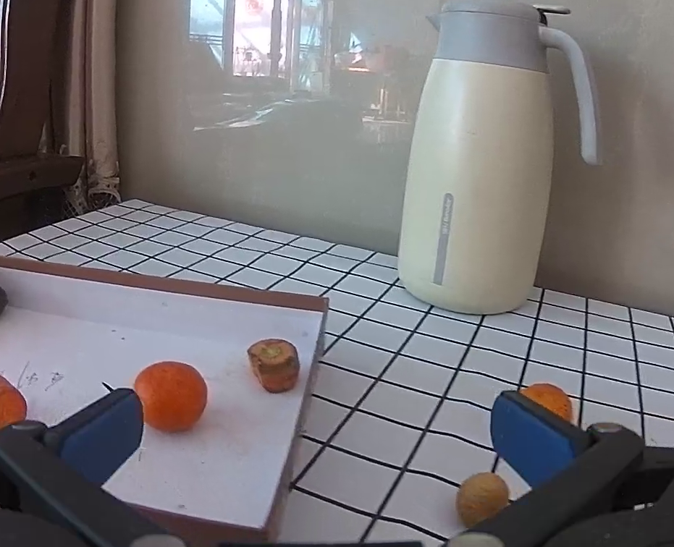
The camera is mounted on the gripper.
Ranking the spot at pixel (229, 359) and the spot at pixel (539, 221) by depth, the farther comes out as the spot at pixel (539, 221).
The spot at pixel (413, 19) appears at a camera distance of 54.4 cm.
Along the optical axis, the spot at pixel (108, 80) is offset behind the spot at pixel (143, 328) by 32.5 cm.
